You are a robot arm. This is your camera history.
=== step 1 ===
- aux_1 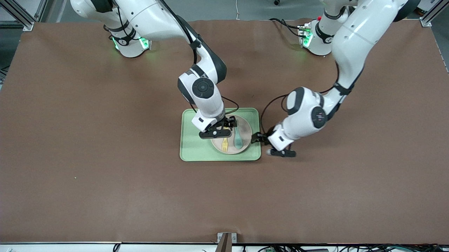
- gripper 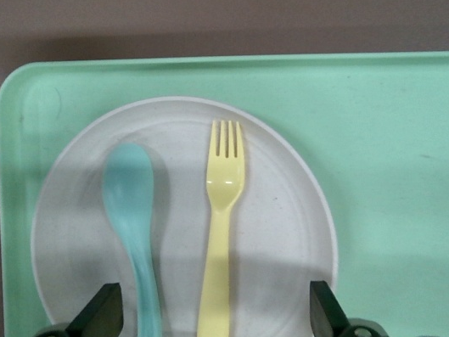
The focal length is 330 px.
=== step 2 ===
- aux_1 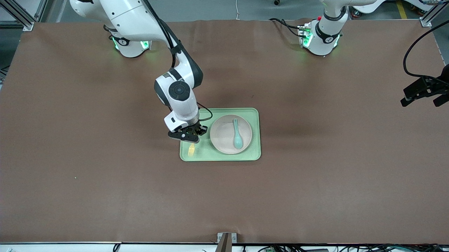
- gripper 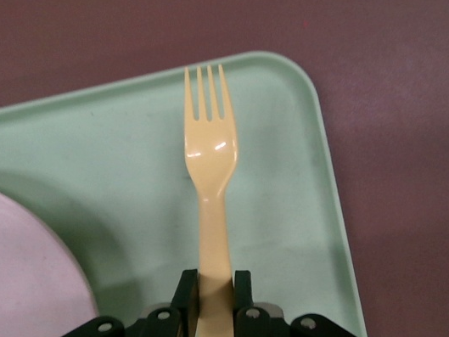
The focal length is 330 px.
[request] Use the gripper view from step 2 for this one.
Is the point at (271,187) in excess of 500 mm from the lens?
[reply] no
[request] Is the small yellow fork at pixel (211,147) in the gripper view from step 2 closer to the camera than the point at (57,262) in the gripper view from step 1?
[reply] yes
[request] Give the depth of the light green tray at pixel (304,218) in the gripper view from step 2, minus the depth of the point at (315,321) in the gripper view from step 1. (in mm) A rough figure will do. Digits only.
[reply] 60
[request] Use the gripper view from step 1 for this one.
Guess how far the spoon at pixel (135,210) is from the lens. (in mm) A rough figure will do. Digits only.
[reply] 212
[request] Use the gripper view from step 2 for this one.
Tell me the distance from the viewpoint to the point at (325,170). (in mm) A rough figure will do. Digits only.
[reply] 189
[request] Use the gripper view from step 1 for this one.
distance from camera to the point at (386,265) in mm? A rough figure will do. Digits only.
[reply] 210
